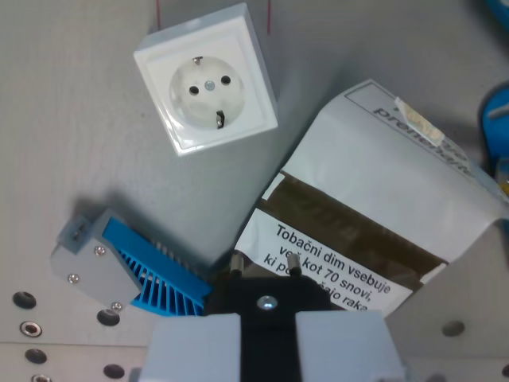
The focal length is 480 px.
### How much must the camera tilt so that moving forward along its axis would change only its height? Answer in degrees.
Approx. 27°.

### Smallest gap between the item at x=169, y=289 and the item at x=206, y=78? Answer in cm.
Approx. 8.5 centimetres.

